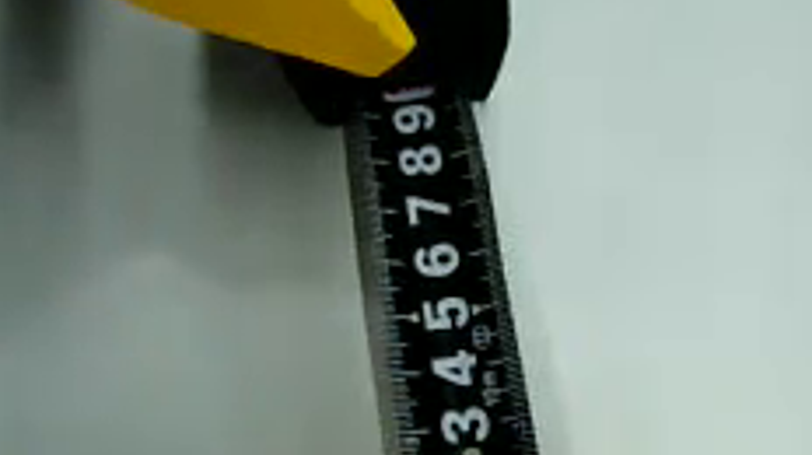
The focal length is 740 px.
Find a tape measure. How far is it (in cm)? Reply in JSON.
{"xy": [439, 316], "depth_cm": 12.5}
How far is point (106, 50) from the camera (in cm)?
16.5
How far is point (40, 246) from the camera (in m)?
0.147
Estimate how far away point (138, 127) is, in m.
0.158
